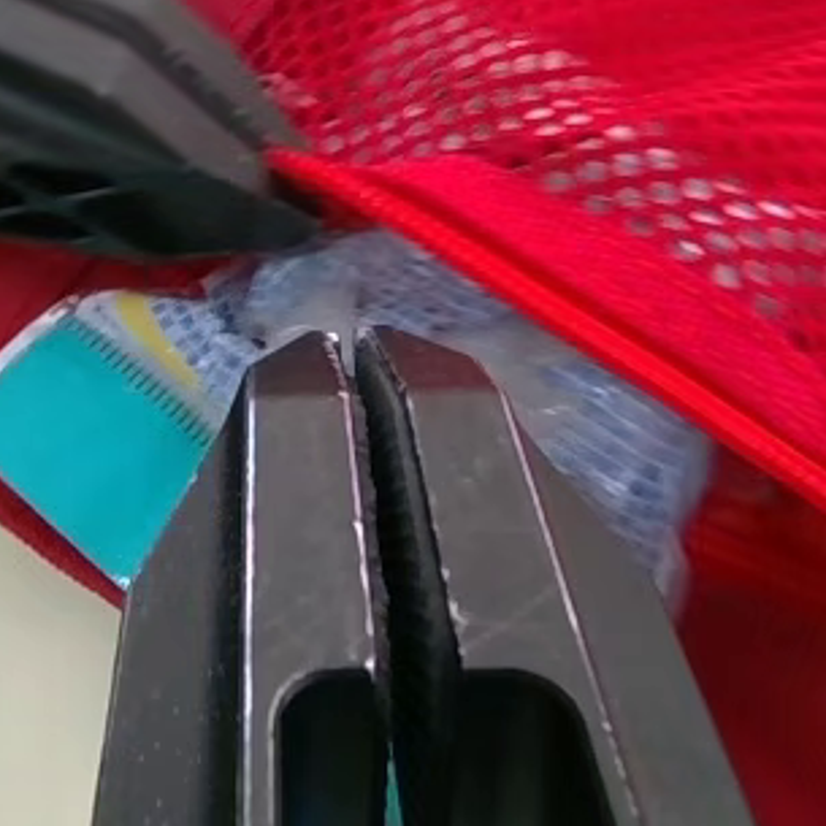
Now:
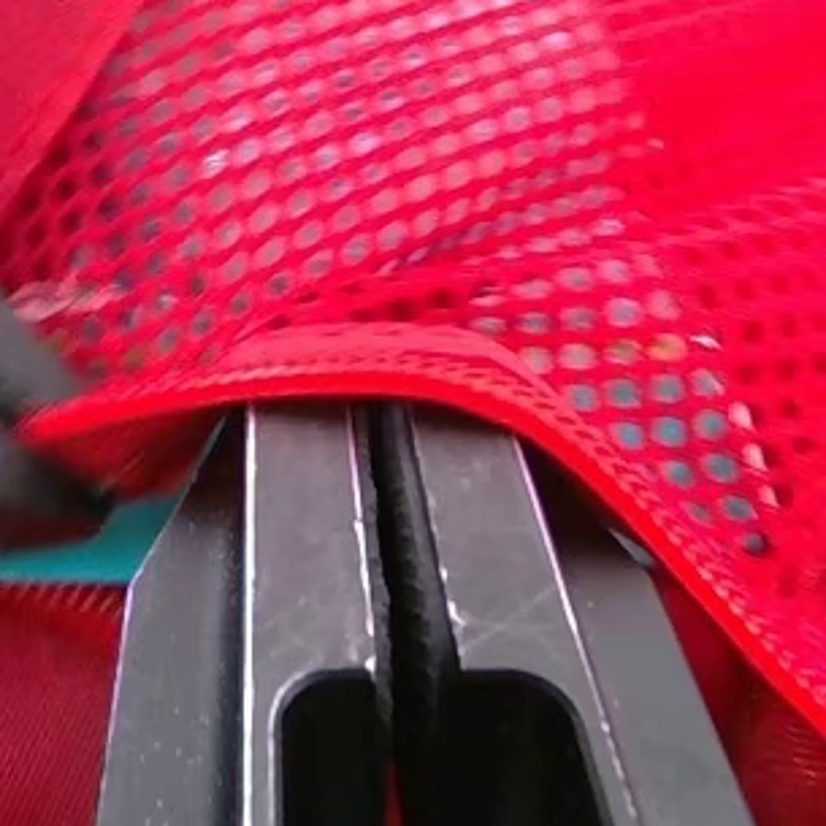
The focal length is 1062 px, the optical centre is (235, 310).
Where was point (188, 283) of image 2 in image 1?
[358, 101]
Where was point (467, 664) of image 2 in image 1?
on the gripper
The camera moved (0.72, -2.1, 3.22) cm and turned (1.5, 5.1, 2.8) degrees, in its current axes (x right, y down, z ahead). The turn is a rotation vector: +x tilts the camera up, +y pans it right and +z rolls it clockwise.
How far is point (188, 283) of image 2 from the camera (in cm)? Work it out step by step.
Same point in image 1: (358, 101)
Lens distortion: small
With the camera's turn undone = (358, 101) rotated by (-1.5, -5.1, -2.8) degrees = (253, 127)
Shift in y = 127 - 283 = -156 px
Pixels from centre = 127 - 310 = -183 px
Depth = (focal length * move down - pixels from centre * move ahead) / shift = (1062 * (-2.1) - (-183) * 3.22) / (-156) = (-2230.2 - (-589.26)) / (-156) = -1640.94 / (-156) = 10.5 cm
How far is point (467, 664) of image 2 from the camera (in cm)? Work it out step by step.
Same point in image 1: it moves with the camera, so can't triangulate
Estimated depth ≈ 5.8 cm
